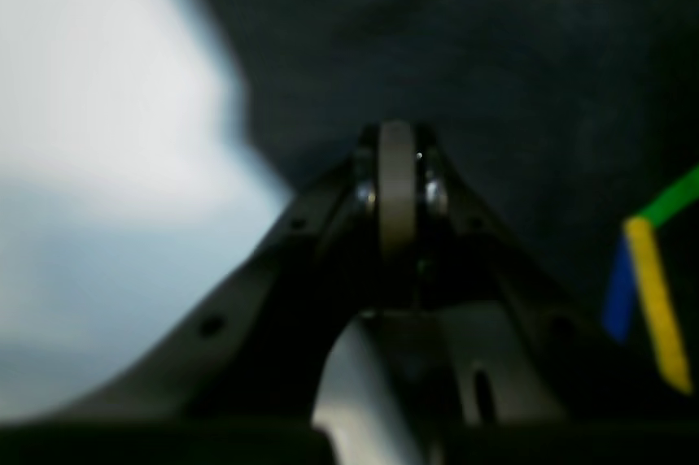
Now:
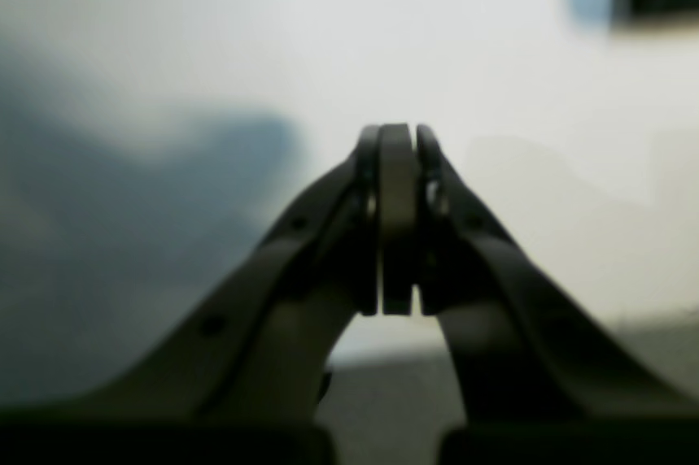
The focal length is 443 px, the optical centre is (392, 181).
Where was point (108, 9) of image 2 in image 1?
out of view
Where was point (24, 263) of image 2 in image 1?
out of view
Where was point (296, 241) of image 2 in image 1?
on the gripper
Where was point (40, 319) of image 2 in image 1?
out of view
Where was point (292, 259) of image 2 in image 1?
on the gripper
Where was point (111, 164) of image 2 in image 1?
out of view
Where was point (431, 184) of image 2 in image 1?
on the gripper
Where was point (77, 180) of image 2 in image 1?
out of view
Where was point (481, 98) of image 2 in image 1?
out of view
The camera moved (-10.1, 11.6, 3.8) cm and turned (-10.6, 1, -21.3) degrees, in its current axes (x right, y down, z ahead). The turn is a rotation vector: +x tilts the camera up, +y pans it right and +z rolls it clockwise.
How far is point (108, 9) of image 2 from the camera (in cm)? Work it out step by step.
Same point in image 1: out of view, so can't triangulate
Depth by eye ≈ 16.9 cm
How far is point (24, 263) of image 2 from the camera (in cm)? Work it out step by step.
Same point in image 1: out of view, so can't triangulate
Depth by eye ≈ 22.0 cm
